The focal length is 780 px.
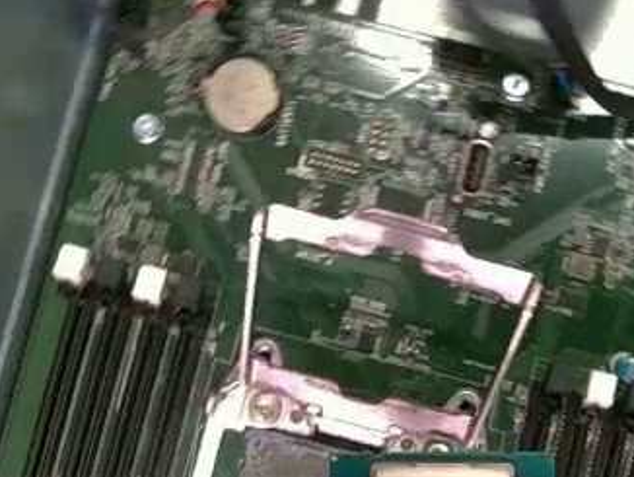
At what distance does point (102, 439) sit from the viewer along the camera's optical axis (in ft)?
0.687

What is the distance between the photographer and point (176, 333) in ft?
0.687

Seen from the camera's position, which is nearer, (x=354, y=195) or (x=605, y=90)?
(x=605, y=90)

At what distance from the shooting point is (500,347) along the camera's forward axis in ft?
0.665

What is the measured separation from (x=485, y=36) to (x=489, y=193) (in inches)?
1.97

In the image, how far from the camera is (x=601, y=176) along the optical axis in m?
0.204

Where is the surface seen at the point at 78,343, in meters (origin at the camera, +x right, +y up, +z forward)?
(-0.062, -0.028, 0.210)

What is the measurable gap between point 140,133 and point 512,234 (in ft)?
0.343

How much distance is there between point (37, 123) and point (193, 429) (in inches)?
3.43

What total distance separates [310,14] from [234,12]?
0.022m

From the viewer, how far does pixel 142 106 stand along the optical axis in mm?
218

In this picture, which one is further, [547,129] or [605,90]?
[547,129]

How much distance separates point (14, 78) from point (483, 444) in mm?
145

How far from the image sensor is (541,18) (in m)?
0.164

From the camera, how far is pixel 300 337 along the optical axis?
208mm

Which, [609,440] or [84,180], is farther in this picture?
[84,180]

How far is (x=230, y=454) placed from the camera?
0.675 ft

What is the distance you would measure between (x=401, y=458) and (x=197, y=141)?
0.106 m

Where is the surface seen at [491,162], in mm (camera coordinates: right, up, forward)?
(44, 19, 194)

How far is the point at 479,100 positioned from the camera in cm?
20.9

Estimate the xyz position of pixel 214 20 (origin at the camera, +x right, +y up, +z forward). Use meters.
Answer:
(-0.026, 0.056, 0.204)
